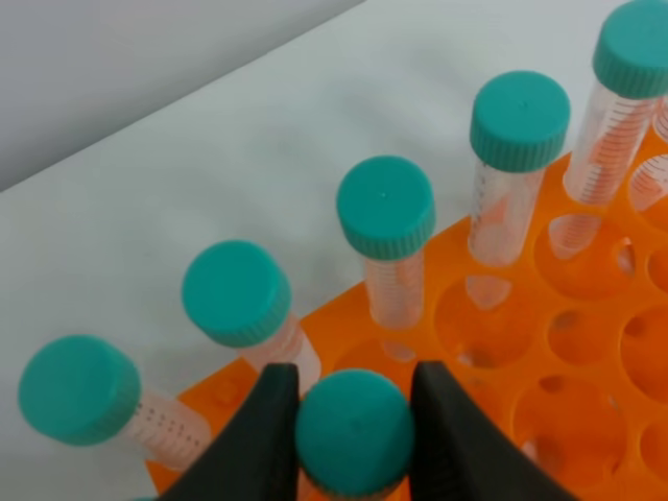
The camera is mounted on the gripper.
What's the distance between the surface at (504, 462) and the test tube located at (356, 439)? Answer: Roughly 2.8 cm.
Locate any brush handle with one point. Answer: This photo doesn't show any brush handle.
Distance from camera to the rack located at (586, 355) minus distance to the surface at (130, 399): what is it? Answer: 5.9 cm behind.
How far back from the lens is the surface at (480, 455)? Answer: Somewhere near 8.7 cm.
